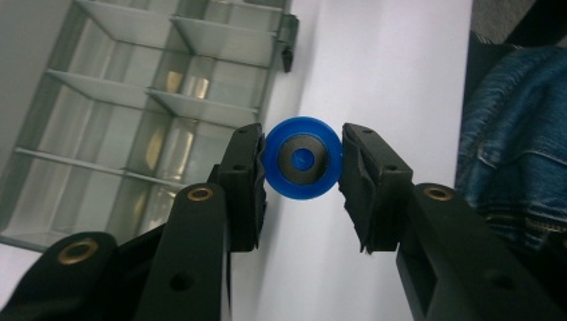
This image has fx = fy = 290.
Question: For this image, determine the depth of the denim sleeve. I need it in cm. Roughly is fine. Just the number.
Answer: 24

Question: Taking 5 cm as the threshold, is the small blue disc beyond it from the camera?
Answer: yes

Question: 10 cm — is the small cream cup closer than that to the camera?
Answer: not in frame

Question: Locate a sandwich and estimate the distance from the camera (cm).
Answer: no sandwich in this image

